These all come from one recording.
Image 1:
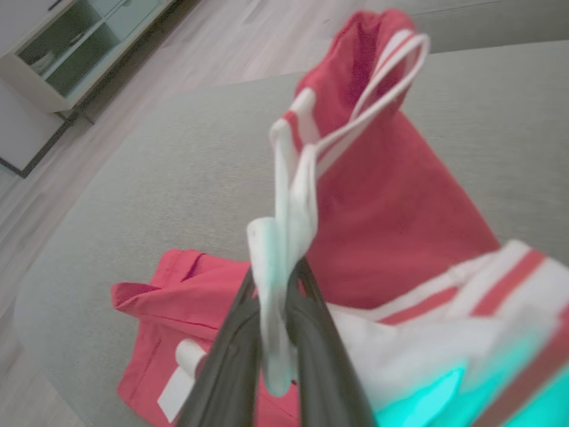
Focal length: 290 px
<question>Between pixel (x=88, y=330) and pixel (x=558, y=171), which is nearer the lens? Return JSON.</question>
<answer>{"value": "pixel (x=558, y=171)"}</answer>
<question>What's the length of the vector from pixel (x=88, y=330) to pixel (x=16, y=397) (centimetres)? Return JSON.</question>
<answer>{"value_cm": 83.4}</answer>
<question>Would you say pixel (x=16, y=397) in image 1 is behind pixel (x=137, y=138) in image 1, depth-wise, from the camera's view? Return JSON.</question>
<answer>{"value": true}</answer>
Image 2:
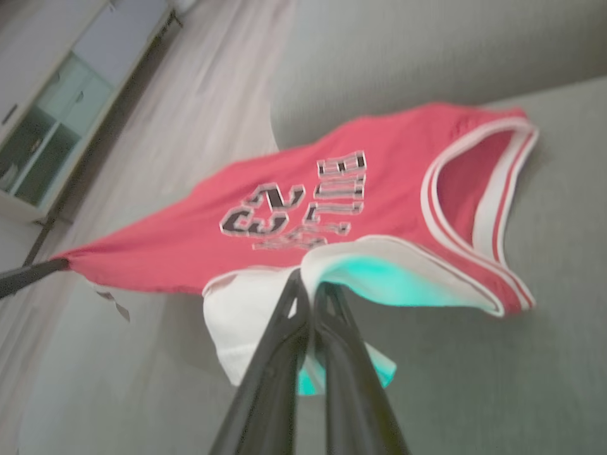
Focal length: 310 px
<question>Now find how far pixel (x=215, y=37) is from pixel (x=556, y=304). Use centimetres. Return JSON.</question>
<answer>{"value_cm": 246.6}</answer>
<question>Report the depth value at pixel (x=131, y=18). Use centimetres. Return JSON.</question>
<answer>{"value_cm": 236.9}</answer>
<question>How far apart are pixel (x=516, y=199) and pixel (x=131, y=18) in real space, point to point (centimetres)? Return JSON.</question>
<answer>{"value_cm": 297.7}</answer>
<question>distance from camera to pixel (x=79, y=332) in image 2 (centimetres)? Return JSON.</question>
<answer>{"value_cm": 51.0}</answer>
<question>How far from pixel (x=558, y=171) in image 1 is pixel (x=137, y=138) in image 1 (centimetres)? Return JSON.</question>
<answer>{"value_cm": 55.9}</answer>
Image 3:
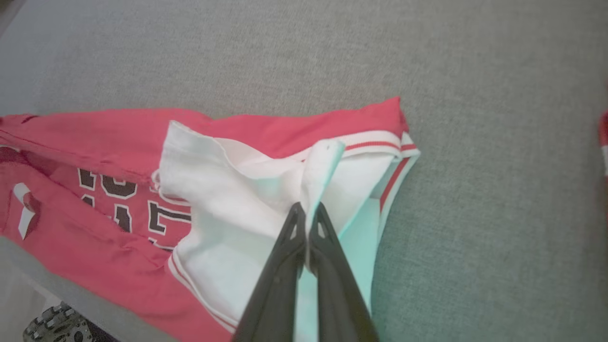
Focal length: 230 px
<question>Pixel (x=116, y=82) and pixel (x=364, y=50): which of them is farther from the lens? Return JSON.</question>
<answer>{"value": "pixel (x=116, y=82)"}</answer>
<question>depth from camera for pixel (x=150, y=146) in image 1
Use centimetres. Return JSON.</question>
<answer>{"value_cm": 47.0}</answer>
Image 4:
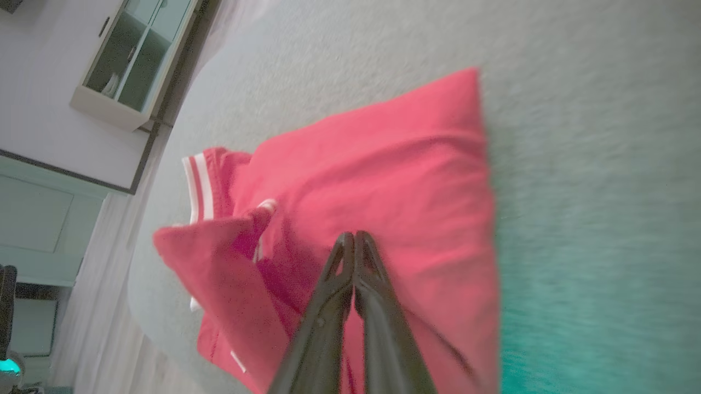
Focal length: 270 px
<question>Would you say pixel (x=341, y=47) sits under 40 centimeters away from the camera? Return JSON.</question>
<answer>{"value": true}</answer>
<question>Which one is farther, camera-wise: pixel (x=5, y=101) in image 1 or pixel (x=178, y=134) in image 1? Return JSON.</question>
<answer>{"value": "pixel (x=5, y=101) in image 1"}</answer>
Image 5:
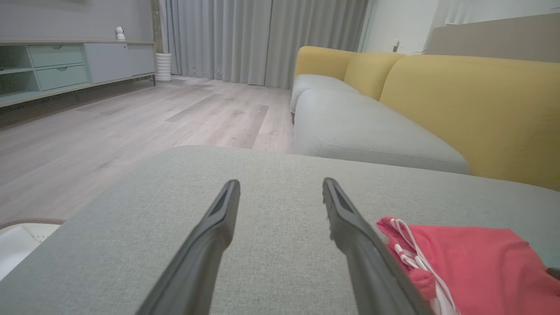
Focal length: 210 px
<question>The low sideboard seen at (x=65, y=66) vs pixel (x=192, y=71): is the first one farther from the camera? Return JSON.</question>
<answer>{"value": false}</answer>
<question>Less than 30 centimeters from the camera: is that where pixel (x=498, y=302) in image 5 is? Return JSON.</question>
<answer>{"value": true}</answer>
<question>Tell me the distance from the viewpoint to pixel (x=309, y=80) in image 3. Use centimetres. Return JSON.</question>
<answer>{"value_cm": 18.5}</answer>
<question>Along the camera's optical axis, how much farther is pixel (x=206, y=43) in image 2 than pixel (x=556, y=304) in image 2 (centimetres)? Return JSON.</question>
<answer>{"value_cm": 199.1}</answer>
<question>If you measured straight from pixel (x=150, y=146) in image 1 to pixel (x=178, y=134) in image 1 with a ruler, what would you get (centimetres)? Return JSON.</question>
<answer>{"value_cm": 5.8}</answer>
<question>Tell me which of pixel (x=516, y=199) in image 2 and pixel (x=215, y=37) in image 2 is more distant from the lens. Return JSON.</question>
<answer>{"value": "pixel (x=215, y=37) in image 2"}</answer>
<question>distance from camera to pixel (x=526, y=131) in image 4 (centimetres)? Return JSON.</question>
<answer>{"value_cm": 10.7}</answer>
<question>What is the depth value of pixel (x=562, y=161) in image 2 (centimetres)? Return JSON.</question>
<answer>{"value_cm": 24.6}</answer>
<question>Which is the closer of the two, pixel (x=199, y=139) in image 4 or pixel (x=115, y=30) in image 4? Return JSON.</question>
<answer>{"value": "pixel (x=199, y=139) in image 4"}</answer>
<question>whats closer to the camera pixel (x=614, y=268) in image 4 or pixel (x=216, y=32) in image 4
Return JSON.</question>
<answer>{"value": "pixel (x=614, y=268) in image 4"}</answer>
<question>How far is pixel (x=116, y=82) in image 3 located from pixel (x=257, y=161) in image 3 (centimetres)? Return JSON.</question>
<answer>{"value_cm": 20.7}</answer>
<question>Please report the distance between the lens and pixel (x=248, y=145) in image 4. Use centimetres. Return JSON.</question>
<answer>{"value_cm": 24.7}</answer>
